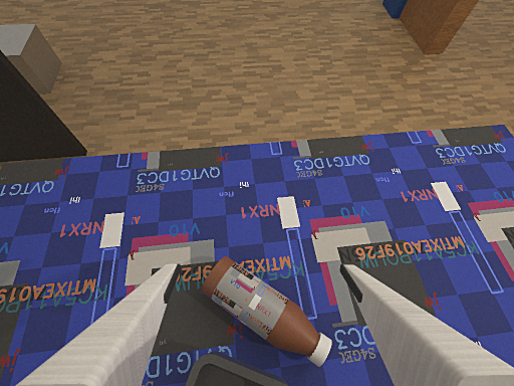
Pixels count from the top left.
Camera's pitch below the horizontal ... 61 degrees
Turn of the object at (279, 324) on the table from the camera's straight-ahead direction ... 60 degrees
